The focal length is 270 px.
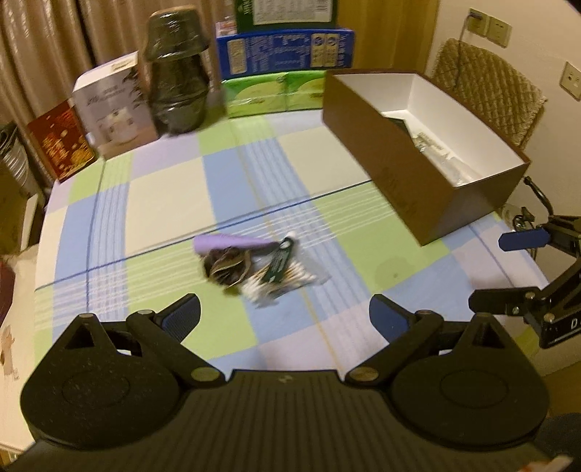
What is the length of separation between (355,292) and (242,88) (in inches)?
17.42

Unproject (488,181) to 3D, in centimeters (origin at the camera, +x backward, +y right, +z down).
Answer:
(-28.1, 26.9, -6.7)

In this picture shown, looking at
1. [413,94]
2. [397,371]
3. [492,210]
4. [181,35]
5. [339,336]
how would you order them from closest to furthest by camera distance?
1. [397,371]
2. [339,336]
3. [181,35]
4. [492,210]
5. [413,94]

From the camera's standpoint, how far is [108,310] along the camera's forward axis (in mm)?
297

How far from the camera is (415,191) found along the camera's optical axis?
0.331 meters

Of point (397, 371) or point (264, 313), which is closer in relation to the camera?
point (397, 371)

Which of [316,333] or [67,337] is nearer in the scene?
[67,337]

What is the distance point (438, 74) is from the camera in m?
0.743

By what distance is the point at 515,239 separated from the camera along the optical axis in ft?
0.633

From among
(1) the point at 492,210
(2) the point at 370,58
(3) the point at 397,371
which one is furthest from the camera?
(2) the point at 370,58

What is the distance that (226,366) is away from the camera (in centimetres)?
26.4

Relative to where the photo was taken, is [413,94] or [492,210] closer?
[492,210]

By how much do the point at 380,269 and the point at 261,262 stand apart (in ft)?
0.502

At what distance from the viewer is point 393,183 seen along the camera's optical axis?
37.8 cm

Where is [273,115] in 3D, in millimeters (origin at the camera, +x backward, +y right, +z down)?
(-559, -27, -257)

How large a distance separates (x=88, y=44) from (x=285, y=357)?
156.7cm

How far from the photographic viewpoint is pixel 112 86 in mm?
375

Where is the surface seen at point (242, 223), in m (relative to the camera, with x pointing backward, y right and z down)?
(-0.383, -0.061, -0.011)

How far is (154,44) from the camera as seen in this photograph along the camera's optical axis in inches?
13.81

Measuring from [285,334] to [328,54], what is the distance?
0.525 metres

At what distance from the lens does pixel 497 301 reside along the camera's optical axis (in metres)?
0.136

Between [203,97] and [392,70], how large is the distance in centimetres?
41.0

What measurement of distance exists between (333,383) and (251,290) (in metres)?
0.248
